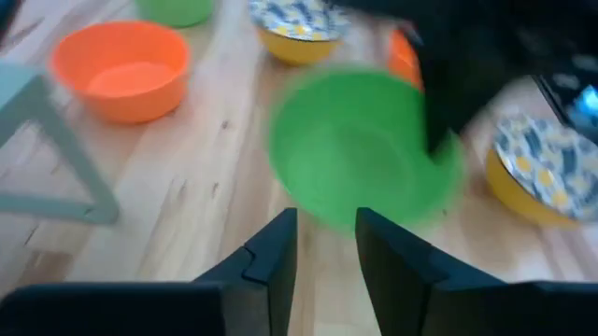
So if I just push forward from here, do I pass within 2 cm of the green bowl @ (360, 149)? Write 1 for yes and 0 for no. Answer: 0
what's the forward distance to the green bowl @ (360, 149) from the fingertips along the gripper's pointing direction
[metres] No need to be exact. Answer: 0.11 m
